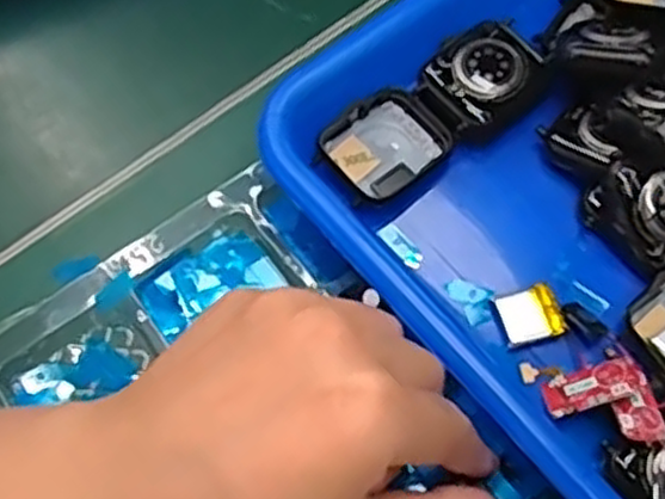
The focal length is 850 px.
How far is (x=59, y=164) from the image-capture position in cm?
32.2

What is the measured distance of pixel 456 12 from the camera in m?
0.312

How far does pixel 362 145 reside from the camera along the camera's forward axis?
12.08 inches

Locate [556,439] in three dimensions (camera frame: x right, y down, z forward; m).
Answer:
(0.071, 0.061, 0.271)

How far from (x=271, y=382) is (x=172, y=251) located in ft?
0.343

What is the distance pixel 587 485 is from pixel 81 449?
154mm

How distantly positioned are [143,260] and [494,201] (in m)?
0.126

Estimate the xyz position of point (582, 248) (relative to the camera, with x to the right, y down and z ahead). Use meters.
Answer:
(0.087, 0.000, 0.297)

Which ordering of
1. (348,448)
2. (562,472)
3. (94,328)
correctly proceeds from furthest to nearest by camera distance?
(94,328) → (562,472) → (348,448)

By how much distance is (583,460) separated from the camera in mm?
268

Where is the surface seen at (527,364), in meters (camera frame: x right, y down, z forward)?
(0.063, 0.038, 0.278)

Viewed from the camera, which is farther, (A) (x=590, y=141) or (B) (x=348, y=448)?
(A) (x=590, y=141)

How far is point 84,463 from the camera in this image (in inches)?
8.54

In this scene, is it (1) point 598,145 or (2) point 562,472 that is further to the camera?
(1) point 598,145

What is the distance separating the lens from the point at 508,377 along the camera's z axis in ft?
0.912

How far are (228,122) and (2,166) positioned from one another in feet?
0.282

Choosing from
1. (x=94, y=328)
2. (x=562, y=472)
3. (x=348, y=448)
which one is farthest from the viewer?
(x=94, y=328)

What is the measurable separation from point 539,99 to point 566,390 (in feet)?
0.353

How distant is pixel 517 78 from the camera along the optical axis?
0.992ft

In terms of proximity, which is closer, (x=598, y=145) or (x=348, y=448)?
(x=348, y=448)

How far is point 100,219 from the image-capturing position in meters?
0.320

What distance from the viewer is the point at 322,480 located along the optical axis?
202mm

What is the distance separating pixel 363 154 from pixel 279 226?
4.0 cm
